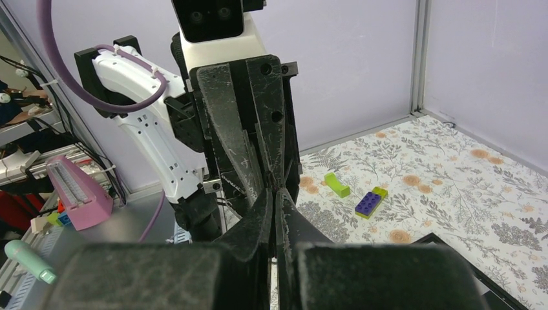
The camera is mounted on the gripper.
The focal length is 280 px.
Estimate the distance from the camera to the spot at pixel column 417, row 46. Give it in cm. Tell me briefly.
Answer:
Roughly 86.9 centimeters from the viewpoint.
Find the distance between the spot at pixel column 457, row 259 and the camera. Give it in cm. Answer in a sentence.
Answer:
It's 3.3 centimeters away.
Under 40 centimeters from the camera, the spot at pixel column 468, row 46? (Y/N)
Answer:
N.
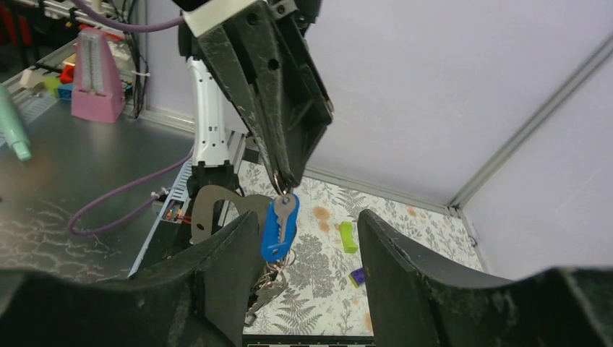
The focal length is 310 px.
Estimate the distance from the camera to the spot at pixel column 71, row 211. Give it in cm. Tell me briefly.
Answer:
Roughly 57.7 centimeters from the viewpoint.
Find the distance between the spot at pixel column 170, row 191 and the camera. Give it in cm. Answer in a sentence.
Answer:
It's 68.5 centimeters away.
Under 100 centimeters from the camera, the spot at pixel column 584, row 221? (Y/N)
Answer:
Y.
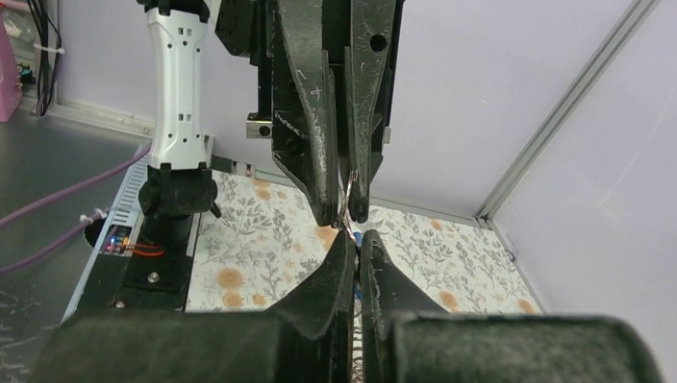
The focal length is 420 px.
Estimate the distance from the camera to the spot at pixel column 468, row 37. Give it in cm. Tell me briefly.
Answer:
Roughly 81.5 centimeters from the viewpoint.
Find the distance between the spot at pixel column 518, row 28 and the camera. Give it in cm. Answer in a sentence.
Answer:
It's 81.3 centimeters away.
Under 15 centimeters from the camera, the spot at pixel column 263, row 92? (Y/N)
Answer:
N.
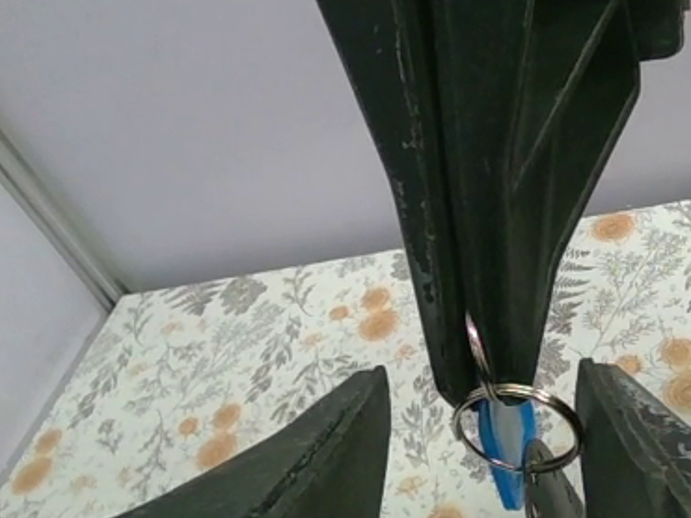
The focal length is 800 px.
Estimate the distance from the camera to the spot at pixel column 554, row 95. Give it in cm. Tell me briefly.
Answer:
Roughly 13.9 centimeters from the viewpoint.
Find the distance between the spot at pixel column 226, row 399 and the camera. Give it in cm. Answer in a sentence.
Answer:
It's 77.1 centimeters away.
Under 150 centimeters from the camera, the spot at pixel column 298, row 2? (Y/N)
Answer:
Y.
